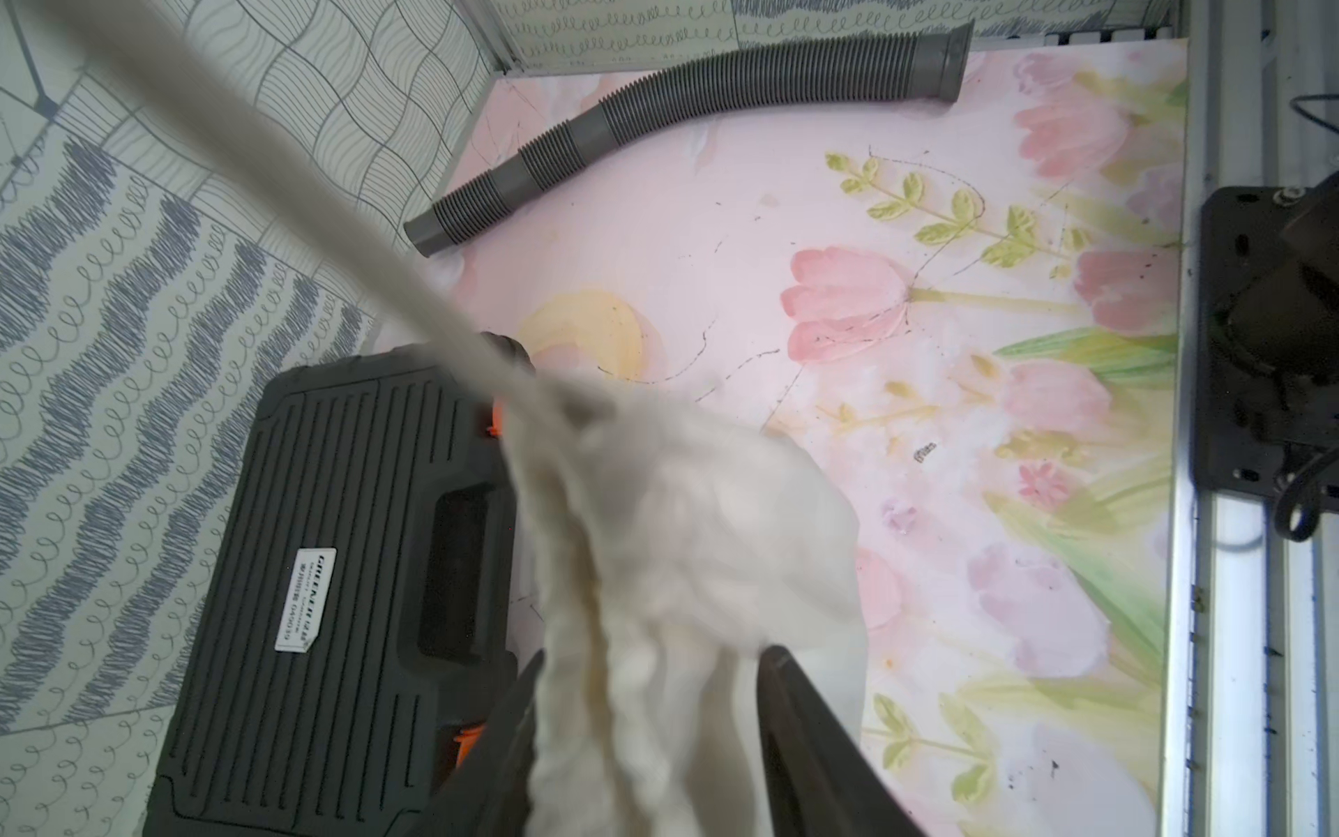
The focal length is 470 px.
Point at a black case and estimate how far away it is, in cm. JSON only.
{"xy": [309, 742], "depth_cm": 32.5}
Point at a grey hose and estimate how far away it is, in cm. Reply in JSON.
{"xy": [872, 68], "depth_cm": 41.4}
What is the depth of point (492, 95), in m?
0.625
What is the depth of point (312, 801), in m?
0.310
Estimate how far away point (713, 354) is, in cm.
41.0
